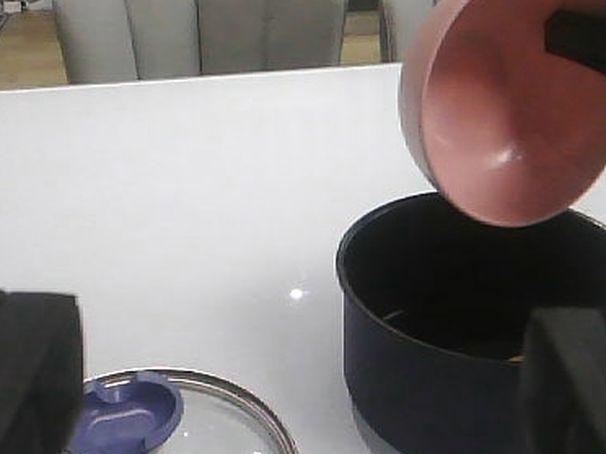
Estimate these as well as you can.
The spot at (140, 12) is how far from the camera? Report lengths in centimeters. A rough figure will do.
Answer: 134 centimeters
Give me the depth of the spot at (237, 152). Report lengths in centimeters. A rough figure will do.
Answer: 77 centimeters
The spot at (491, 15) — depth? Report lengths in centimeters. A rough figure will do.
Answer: 40 centimeters
